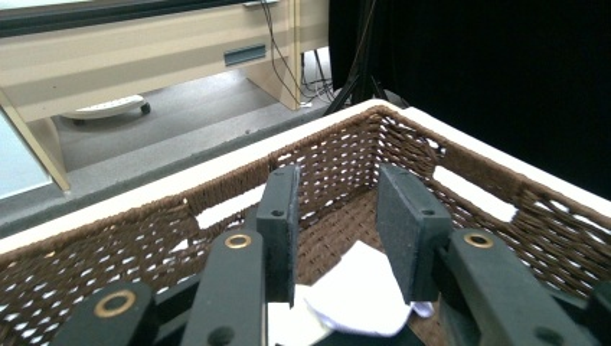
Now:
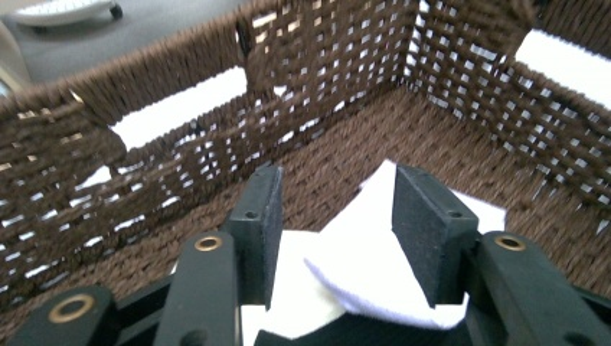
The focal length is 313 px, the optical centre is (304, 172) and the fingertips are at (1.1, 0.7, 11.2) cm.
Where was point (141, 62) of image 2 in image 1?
[219, 183]
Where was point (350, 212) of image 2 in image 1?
[336, 271]
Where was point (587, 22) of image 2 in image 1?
[461, 165]
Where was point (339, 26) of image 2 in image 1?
[328, 157]
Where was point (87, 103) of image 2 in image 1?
[189, 204]
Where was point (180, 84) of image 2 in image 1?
[236, 192]
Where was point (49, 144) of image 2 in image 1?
[164, 225]
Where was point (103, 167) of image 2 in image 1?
[185, 240]
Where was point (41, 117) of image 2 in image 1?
[167, 211]
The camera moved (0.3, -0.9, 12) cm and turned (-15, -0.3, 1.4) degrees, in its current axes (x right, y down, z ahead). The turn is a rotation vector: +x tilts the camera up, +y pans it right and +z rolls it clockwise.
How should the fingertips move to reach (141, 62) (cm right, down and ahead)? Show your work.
In image 1: (219, 183)
Lens distortion: small
With the camera's turn undone = (219, 183) rotated by (15, 0.3, -1.4) degrees = (218, 102)
Parallax in x = 218 - 141 = 77 px
Pixels from centre = 218 - 304 = -86 px
Depth = (focal length * move right - pixels from centre * move ahead) / parallax = (313 * 0.3 - (-86) * 12) / 77 = (93.9 - (-1032)) / 77 = 1125.9 / 77 = 14.6 cm
Right of the camera = (x - centre x) * depth / focal length = (141 - 304) * 14.6 / 313 = -7.6 cm
Down from the camera = (y - centre y) * depth / focal length = (62 - 172) * 14.6 / 313 = -5.1 cm
From the fingertips = (right, down, depth) - fingertips = (-7.6, -5.1, 14.6) - (1.1, 0.7, 11.2) = (-8.7, -5.8, 3.4) cm
Would the fingertips close on that exact spot? no
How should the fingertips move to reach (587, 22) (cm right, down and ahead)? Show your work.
In image 1: (461, 165)
Lens distortion: small
With the camera's turn undone = (461, 165) rotated by (15, 0.3, -1.4) degrees = (469, 76)
Parallax in x = 469 - 587 = -118 px
Pixels from centre = 469 - 304 = 165 px
Depth = (focal length * move right - pixels from centre * move ahead) / parallax = (313 * 0.3 - 165 * 12) / (-118) = (93.9 - 1980) / (-118) = -1886.1 / (-118) = 16.0 cm
Right of the camera = (x - centre x) * depth / focal length = (587 - 304) * 16.0 / 313 = 14.5 cm
Down from the camera = (y - centre y) * depth / focal length = (22 - 172) * 16.0 / 313 = -7.7 cm
From the fingertips = (right, down, depth) - fingertips = (14.5, -7.7, 16.0) - (1.1, 0.7, 11.2) = (13.4, -8.4, 4.8) cm
Would the fingertips close on that exact spot? no
